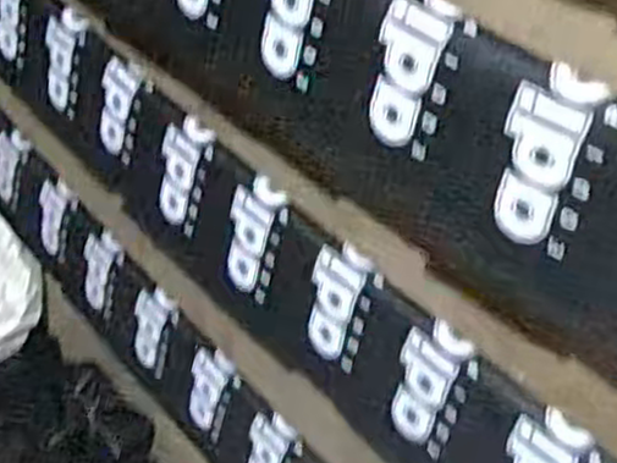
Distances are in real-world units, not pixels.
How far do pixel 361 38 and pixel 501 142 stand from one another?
15.7 centimetres

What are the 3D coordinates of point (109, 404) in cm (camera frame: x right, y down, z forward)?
(-35.3, 30.9, 162.8)

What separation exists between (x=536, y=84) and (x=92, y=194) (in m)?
0.738

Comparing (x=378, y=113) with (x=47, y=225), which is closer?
(x=378, y=113)

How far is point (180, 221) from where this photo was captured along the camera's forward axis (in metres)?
1.077

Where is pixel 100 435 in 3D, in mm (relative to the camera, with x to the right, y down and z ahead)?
(-367, 362, 1620)

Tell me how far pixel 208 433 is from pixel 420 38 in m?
0.660

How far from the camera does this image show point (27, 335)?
164.6 centimetres

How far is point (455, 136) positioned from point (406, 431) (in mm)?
313

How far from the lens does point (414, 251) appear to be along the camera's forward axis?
3.199 ft

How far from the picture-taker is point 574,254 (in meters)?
0.705

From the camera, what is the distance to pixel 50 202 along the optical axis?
1.322 meters

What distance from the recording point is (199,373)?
3.890ft

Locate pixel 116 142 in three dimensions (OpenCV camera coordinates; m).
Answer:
(-0.232, -0.108, 1.115)

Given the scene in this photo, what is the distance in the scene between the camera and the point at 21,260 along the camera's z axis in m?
1.587

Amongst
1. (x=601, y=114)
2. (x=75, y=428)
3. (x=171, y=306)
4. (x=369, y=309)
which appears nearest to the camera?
(x=601, y=114)

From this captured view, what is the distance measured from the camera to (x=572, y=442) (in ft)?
2.622

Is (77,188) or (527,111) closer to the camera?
(527,111)

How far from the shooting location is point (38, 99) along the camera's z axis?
1254 mm

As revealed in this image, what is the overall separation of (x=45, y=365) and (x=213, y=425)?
0.581 metres

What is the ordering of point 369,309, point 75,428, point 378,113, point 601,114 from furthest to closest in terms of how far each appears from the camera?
1. point 75,428
2. point 369,309
3. point 378,113
4. point 601,114

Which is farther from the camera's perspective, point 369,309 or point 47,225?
point 47,225

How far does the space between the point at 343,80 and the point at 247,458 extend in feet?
1.804
